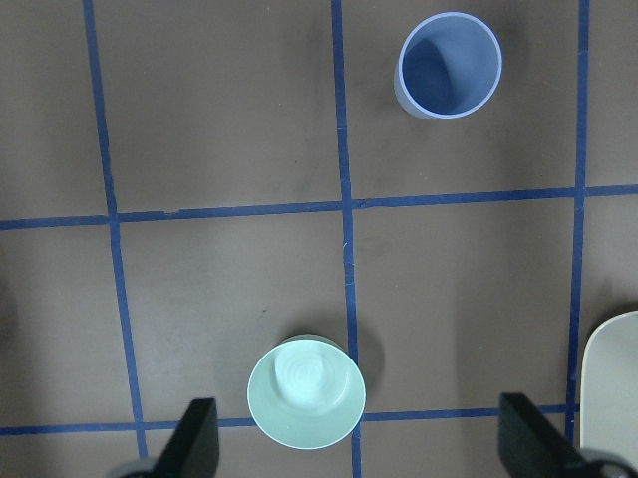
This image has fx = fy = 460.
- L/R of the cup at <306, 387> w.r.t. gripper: left
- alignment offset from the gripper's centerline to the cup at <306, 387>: left by 0.031m, down by 0.141m
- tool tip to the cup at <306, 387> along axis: 0.336m
